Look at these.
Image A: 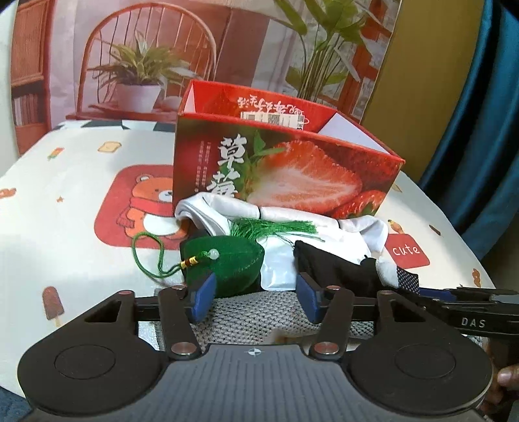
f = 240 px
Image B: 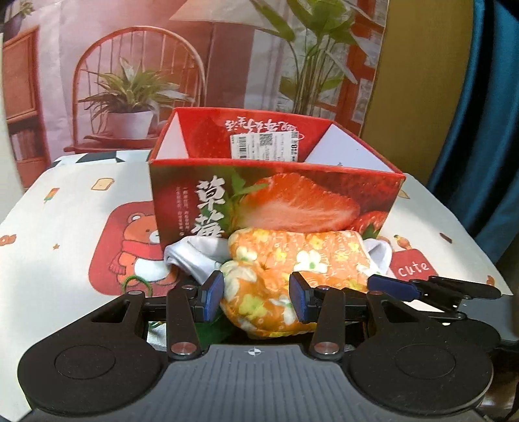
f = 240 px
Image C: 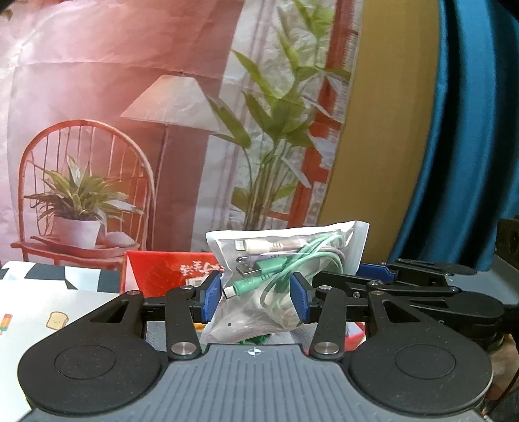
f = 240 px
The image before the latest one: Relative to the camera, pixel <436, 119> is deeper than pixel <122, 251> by 11.3 inches.
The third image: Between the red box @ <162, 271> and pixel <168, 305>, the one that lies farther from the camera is the red box @ <162, 271>.
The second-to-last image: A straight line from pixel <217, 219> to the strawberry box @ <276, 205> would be 2.6 inches long.
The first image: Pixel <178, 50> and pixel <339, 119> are 18.4 inches apart.
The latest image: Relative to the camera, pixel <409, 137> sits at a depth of 25.0 inches.
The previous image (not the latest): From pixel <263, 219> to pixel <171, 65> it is 21.0 inches.
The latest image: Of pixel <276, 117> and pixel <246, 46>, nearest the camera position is pixel <246, 46>.
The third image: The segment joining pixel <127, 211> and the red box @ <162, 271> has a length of 11.0 inches.
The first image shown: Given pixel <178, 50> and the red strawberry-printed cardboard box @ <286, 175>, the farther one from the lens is pixel <178, 50>.
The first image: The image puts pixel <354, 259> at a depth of 10.8 inches.
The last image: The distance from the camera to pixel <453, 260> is 18.0 inches.
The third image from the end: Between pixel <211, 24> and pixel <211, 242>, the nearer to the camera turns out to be pixel <211, 242>.
